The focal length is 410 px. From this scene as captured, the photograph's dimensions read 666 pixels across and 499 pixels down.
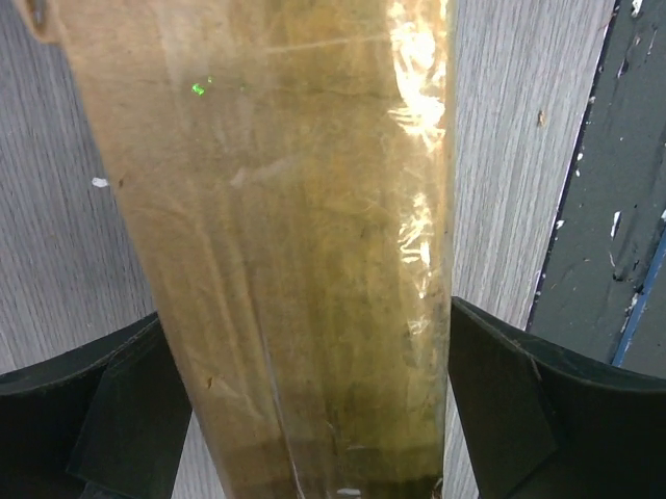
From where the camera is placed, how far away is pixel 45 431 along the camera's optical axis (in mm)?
64

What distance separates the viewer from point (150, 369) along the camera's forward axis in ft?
0.334

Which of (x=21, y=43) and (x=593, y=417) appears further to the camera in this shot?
(x=21, y=43)

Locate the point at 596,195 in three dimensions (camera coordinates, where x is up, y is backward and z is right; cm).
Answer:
(2.5, -18.4, 11.9)

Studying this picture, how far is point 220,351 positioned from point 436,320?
1.57 inches

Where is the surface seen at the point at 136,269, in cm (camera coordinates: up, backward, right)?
(-0.7, -16.1, -7.8)

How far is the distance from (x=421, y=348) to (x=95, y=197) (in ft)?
0.432

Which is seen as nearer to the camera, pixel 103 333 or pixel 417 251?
pixel 417 251

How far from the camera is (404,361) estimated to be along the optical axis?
75 mm

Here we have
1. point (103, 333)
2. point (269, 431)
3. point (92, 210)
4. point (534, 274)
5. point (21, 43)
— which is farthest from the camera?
point (534, 274)

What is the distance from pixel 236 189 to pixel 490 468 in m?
0.096

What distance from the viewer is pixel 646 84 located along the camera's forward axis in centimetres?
16.6

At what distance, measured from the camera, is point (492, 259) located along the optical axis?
18.8 centimetres

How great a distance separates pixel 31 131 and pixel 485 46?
0.162 meters

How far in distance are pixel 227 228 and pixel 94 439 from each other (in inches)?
1.96

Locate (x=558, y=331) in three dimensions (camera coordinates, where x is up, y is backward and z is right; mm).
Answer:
(-42, -212, 117)

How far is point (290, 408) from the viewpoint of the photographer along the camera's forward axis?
80 millimetres

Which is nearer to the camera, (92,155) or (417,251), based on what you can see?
(417,251)

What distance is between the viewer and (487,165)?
169 millimetres

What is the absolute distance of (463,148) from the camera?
6.46 inches

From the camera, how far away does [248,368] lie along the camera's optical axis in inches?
3.01

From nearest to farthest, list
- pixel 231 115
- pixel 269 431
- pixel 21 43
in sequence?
1. pixel 231 115
2. pixel 269 431
3. pixel 21 43

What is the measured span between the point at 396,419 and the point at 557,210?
146mm
